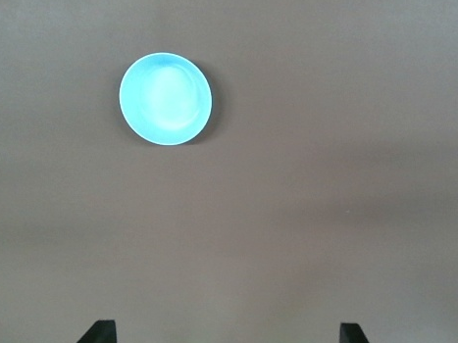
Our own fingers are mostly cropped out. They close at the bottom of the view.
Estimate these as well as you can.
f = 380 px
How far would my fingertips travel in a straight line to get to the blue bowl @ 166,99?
Roughly 439mm
